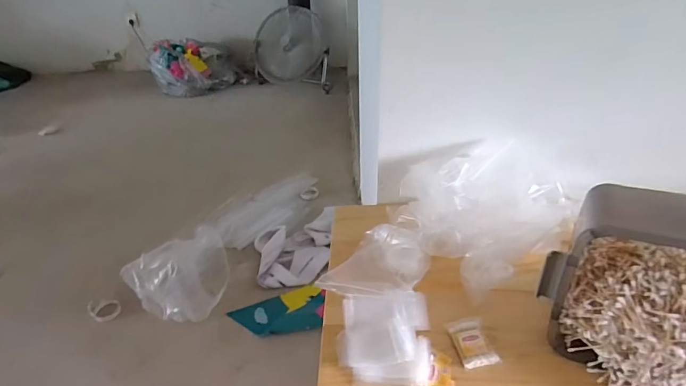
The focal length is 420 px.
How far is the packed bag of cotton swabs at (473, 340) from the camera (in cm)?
69.7
